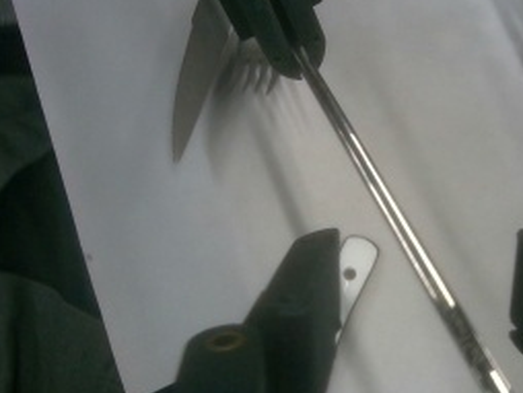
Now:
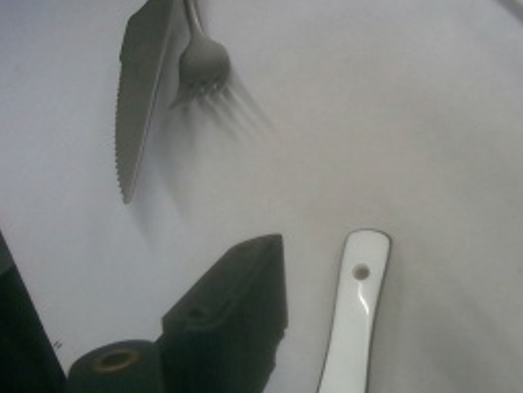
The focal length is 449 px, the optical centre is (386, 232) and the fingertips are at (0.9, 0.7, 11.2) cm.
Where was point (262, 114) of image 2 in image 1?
[302, 108]
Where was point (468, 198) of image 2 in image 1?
[447, 234]
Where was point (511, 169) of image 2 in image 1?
[487, 221]
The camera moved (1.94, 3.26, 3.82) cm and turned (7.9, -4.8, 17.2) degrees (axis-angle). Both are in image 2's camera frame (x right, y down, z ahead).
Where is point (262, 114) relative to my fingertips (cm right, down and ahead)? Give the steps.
Same point in image 1: (302, 108)
Lens distortion: small
Corrected for the turn = (302, 108) rotated by (-7.9, 4.8, -17.2) degrees = (319, 196)
Parallax in y = 196 - 114 = 82 px
Pixels from centre = 196 - 232 = -36 px
Depth = (focal length * move down - pixels from centre * move ahead) / parallax = (449 * 3.26 - (-36) * 3.82) / 82 = (1463.74 - (-137.52)) / 82 = 1601.26 / 82 = 19.5 cm
Right of the camera = (x - centre x) * depth / focal length = (262 - 386) * 19.5 / 449 = -5.4 cm
Down from the camera = (y - centre y) * depth / focal length = (114 - 232) * 19.5 / 449 = -5.1 cm
Offset = (right, down, depth) - fingertips = (-5.4, -5.1, 19.5) - (0.9, 0.7, 11.2) = (-6.3, -5.8, 8.3) cm
If I closed now, would that point be between the fingertips? no
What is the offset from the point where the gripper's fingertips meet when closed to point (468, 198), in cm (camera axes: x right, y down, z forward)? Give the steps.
Same point in image 1: (447, 234)
Lens distortion: small
Corrected for the turn = (447, 234) rotated by (-7.9, 4.8, -17.2) degrees = (493, 272)
Parallax in y = 272 - 198 = 74 px
Pixels from centre = 272 - 232 = 40 px
Depth = (focal length * move down - pixels from centre * move ahead) / parallax = (449 * 3.26 - 40 * 3.82) / 74 = (1463.74 - 152.8) / 74 = 1310.94 / 74 = 17.7 cm
Right of the camera = (x - centre x) * depth / focal length = (468 - 386) * 17.7 / 449 = 3.2 cm
Down from the camera = (y - centre y) * depth / focal length = (198 - 232) * 17.7 / 449 = -1.3 cm
Offset = (right, down, depth) - fingertips = (3.2, -1.3, 17.7) - (0.9, 0.7, 11.2) = (2.3, -2.0, 6.5) cm
If I closed now, would that point be between the fingertips? no
